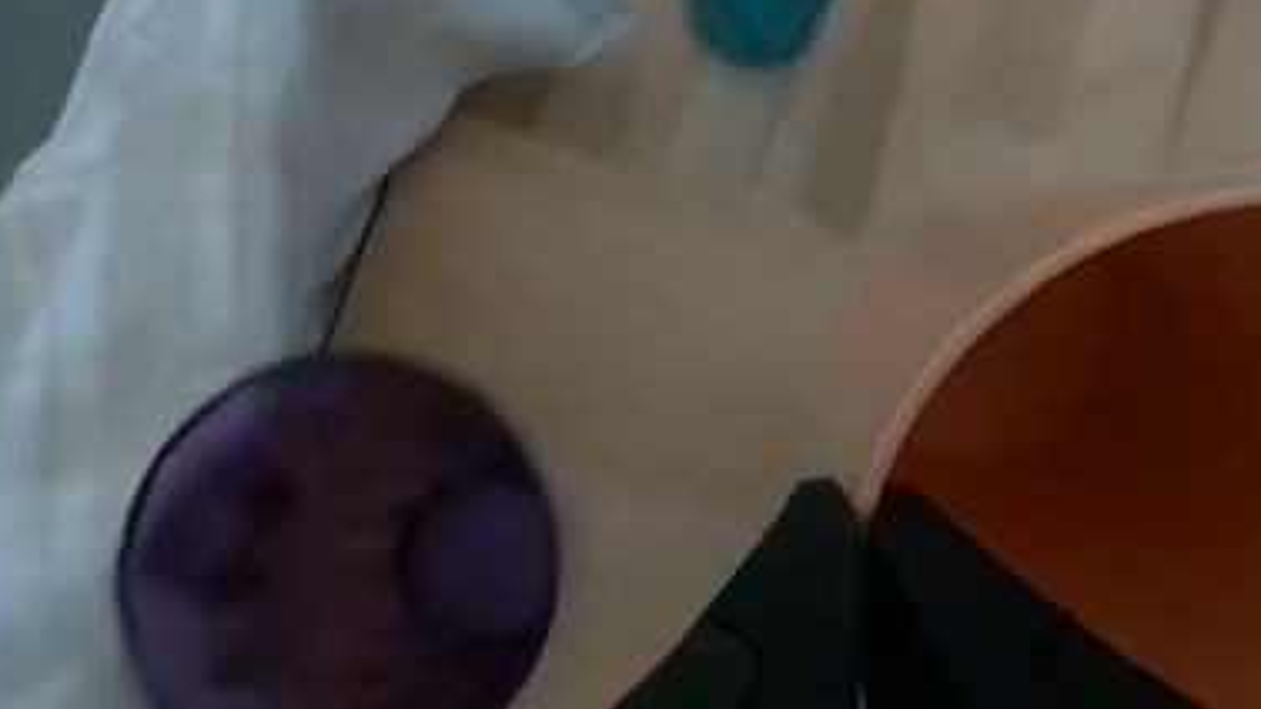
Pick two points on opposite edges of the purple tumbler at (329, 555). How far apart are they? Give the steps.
Actual size ≈ 9.1 cm
Opposite edges: (122, 555), (556, 555)
Apparent size = 556 - 122 = 434 px
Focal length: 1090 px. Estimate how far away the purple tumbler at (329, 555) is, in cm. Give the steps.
Depth = focal length * actual size / apparent size = 1090 * 9.1 / 434 = 22.9 cm
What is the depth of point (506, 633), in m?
0.23
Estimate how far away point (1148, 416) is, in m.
0.18
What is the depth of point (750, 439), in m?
0.39
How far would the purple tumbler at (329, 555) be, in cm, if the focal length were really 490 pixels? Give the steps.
Depth = focal length * actual size / apparent size = 490 * 9.1 / 434 = 10.3 cm
